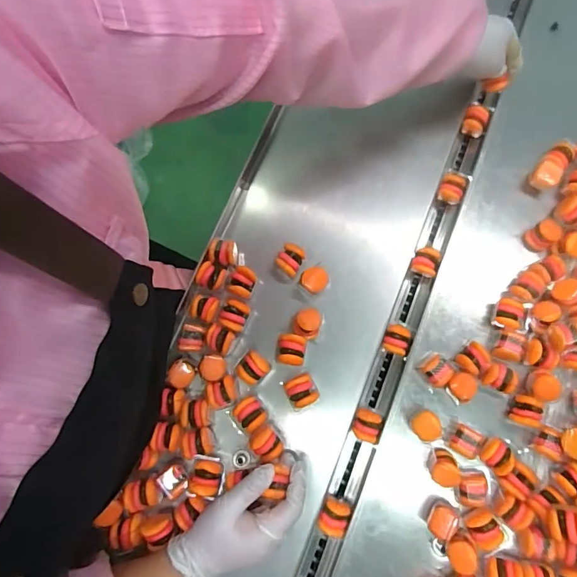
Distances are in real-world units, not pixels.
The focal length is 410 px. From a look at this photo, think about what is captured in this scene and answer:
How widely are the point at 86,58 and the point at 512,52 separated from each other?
1.514 feet

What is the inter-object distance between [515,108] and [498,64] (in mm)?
724

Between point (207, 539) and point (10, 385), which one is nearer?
point (10, 385)

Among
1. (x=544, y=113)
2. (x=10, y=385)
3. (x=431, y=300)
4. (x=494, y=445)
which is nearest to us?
(x=10, y=385)

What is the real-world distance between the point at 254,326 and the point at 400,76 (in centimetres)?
31.1

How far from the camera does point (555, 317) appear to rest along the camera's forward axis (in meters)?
0.430

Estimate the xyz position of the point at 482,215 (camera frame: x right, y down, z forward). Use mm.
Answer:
(242, -90, 493)

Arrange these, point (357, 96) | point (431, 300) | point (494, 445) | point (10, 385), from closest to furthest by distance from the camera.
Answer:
point (10, 385), point (357, 96), point (494, 445), point (431, 300)

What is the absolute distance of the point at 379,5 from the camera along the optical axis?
0.337m

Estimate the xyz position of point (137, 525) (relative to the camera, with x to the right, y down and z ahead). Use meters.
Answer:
(-0.151, 0.242, 0.437)

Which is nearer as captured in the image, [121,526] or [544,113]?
[121,526]

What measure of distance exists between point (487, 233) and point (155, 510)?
19.38 inches

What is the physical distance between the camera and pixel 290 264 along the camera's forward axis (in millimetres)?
478

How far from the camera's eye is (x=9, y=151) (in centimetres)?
19.6

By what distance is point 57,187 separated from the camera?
8.59 inches

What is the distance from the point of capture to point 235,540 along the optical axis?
39.1 cm

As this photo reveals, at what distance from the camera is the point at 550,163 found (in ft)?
1.524

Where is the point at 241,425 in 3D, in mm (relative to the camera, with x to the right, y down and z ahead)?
(-49, 147, 453)

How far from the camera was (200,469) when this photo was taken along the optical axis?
0.447 metres

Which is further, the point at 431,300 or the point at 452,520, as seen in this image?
the point at 431,300

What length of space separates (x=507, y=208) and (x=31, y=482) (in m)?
0.529

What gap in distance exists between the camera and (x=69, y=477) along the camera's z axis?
27.4cm

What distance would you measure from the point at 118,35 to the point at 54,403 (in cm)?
21.3
